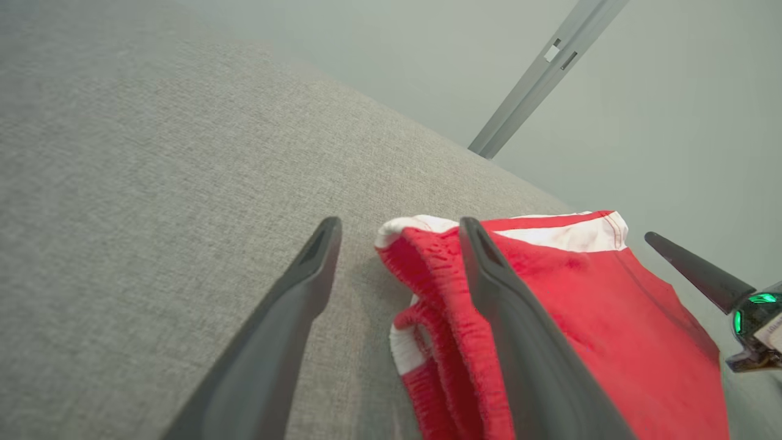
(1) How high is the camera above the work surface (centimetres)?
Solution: 12.5 cm
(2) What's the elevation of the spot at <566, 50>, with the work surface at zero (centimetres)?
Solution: 10.4 cm
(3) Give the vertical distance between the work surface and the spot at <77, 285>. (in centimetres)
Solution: 0.0 cm
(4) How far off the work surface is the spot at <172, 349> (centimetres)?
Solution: 0.0 cm
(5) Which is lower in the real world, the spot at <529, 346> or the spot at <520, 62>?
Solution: the spot at <520, 62>
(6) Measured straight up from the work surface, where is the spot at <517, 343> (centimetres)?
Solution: 7.5 cm
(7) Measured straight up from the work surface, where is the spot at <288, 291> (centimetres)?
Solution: 5.2 cm
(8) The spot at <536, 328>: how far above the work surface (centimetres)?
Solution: 7.9 cm
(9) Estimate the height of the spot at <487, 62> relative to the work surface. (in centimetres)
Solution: 2.3 cm
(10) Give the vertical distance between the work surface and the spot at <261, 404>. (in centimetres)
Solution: 5.4 cm
